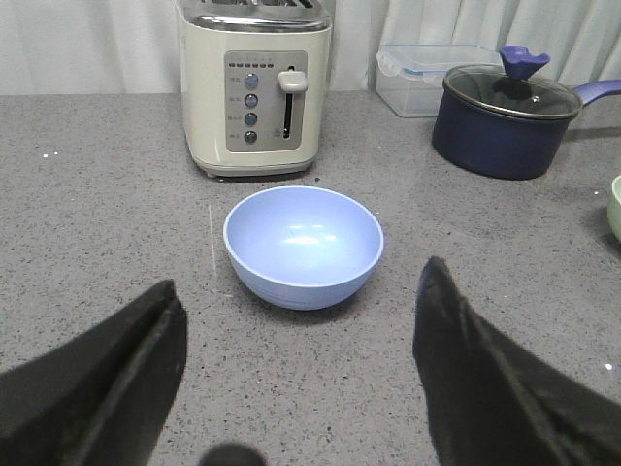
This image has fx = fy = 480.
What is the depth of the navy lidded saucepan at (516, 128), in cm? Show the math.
Actual size ≈ 15.4 cm
Edges: (500, 177), (543, 54)
Apparent size = sqrt((543 - 500)^2 + (177 - 54)^2) = 130 px
Depth = focal length * actual size / apparent size = 480 * 15.4 / 130 = 56.9 cm
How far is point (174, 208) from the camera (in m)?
0.500
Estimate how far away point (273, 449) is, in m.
0.307
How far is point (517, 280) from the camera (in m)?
0.454
